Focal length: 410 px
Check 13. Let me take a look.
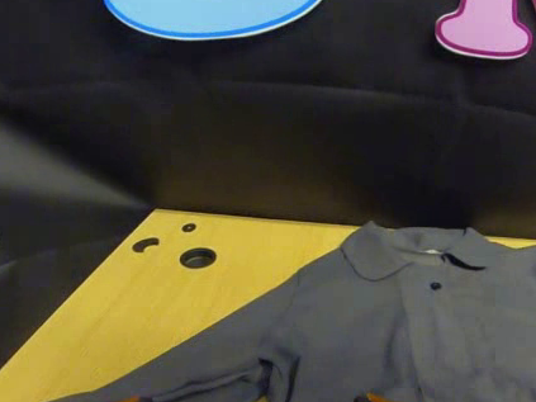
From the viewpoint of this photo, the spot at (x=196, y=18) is 427 millimeters away.
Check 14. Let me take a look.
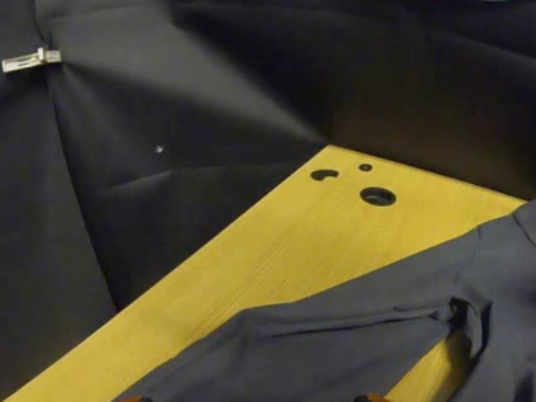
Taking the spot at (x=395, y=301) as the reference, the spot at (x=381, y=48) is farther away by 154 millimeters.
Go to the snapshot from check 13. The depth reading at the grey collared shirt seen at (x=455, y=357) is 367 millimeters.
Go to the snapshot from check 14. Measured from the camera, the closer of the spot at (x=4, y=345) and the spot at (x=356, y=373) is the spot at (x=356, y=373).
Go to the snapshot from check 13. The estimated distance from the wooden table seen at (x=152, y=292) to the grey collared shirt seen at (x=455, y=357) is 378 millimeters.
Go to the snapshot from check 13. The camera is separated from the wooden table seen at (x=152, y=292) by 500 millimeters.
